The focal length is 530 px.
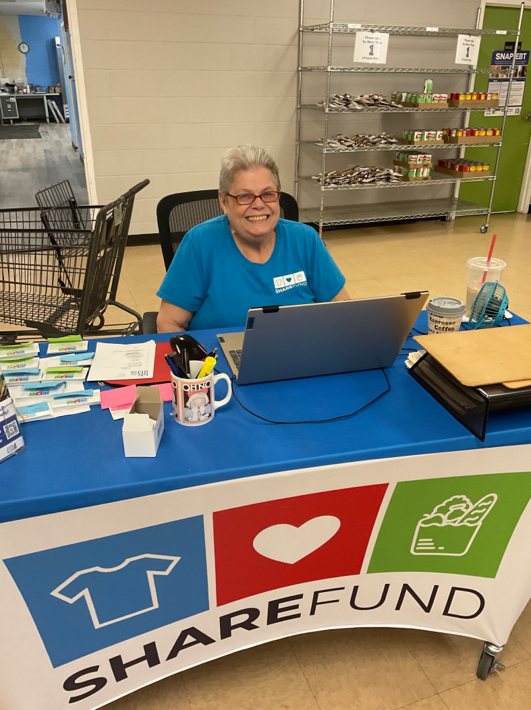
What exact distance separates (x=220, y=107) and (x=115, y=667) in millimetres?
4650

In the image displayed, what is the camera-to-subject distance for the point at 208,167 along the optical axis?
16.4ft

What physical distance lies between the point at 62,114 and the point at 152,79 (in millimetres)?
13286

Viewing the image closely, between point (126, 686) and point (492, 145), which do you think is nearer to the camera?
point (126, 686)

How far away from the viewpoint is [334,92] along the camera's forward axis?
5156mm

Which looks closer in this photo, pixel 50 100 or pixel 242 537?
pixel 242 537

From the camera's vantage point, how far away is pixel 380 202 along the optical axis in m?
5.86

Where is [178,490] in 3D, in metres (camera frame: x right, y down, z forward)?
(-0.17, 0.27, 1.06)

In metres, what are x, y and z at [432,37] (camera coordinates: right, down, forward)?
(1.66, -3.16, 5.26)

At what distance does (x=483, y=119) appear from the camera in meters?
5.94

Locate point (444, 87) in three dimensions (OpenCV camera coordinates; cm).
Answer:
(188, -281, 557)

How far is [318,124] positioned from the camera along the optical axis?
523 cm

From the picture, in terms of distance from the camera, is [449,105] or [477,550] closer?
[477,550]

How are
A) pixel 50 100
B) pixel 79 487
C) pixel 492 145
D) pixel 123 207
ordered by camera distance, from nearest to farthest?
pixel 79 487 < pixel 123 207 < pixel 492 145 < pixel 50 100

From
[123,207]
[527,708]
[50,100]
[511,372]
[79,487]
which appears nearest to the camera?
[79,487]

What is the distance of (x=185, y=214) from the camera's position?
86.4 inches

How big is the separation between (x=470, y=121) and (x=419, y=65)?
3.16 ft

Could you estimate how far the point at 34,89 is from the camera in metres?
16.9

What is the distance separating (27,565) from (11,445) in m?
0.24

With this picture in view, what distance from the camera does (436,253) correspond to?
4.95 meters

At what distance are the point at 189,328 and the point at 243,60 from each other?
3787mm

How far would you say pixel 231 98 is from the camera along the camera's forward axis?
189 inches

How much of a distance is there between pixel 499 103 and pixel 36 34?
17069 millimetres
